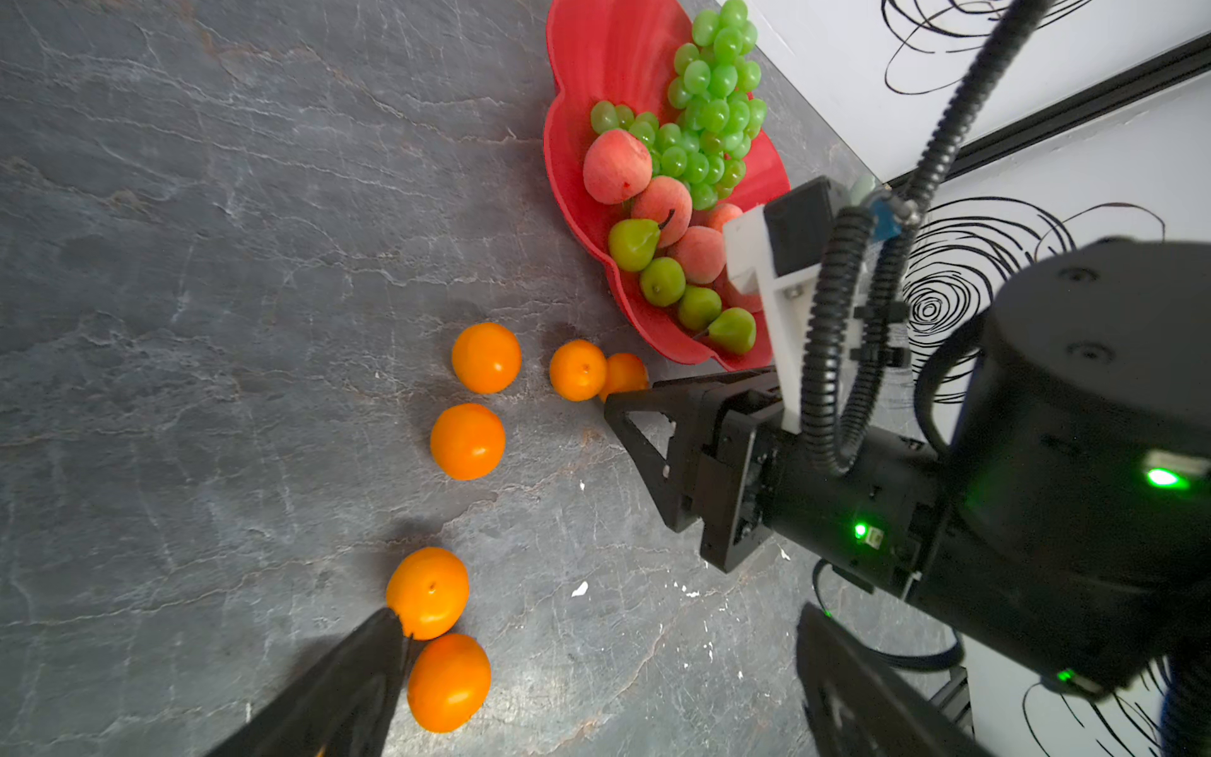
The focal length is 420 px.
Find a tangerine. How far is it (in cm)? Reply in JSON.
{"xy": [427, 594], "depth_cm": 16.6}
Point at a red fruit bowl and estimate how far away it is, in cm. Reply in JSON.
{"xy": [590, 53], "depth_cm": 27.7}
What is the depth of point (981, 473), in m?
0.113
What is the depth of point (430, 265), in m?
0.214
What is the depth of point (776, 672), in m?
0.343
